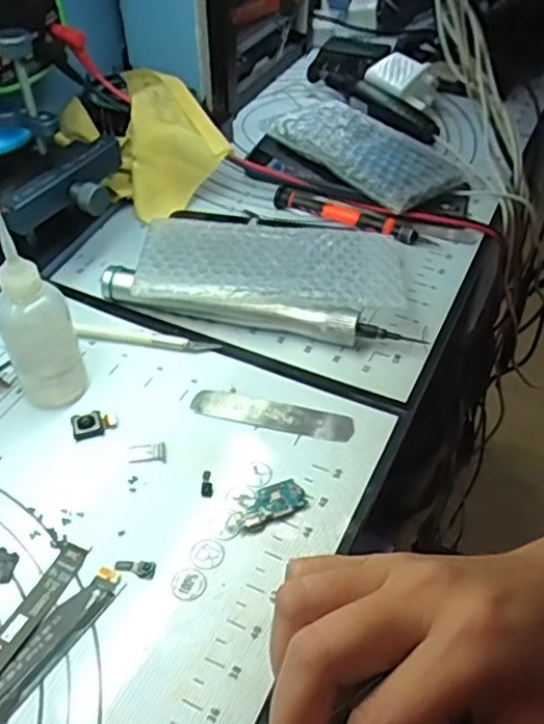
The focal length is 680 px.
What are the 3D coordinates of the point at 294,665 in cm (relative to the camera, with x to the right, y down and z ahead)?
(0.7, 9.5, 20.7)

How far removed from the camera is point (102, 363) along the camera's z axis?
16.70 inches

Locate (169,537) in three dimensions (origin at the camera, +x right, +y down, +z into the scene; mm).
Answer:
(-52, 89, 340)

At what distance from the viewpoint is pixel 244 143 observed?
609 mm

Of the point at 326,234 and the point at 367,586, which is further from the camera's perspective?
the point at 326,234

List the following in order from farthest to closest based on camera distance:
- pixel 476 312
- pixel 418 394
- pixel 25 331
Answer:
pixel 476 312
pixel 418 394
pixel 25 331

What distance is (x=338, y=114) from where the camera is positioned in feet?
1.953

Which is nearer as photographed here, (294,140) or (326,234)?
(326,234)

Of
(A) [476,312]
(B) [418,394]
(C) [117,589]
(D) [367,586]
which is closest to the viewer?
(D) [367,586]

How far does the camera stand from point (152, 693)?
28.7cm

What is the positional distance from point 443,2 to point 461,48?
0.035 meters

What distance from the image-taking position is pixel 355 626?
0.209 m

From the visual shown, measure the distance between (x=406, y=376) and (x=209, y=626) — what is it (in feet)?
0.633

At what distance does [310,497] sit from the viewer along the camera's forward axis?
0.356 meters

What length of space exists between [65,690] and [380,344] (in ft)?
0.859

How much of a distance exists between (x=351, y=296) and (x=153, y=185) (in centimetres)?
19.8

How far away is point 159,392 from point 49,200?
153 mm

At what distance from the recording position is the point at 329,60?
689mm

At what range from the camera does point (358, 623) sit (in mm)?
210

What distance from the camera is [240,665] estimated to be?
0.966 ft

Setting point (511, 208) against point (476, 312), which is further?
point (476, 312)

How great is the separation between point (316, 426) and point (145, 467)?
10.0 centimetres

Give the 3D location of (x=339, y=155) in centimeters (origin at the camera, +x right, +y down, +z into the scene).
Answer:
(5.4, -16.5, 54.9)
